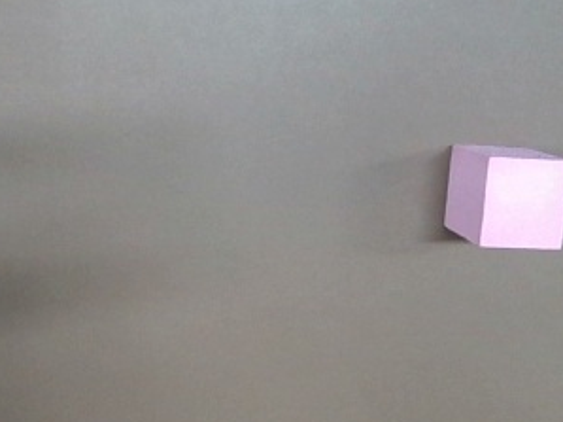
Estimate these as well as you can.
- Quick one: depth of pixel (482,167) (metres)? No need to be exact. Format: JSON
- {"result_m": 0.51}
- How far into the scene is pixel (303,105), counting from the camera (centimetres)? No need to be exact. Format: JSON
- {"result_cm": 52}
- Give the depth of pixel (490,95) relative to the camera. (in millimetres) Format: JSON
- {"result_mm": 545}
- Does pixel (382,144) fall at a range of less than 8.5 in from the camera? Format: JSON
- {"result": false}
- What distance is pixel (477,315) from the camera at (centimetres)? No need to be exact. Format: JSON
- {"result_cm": 59}
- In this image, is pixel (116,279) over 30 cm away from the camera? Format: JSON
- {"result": true}
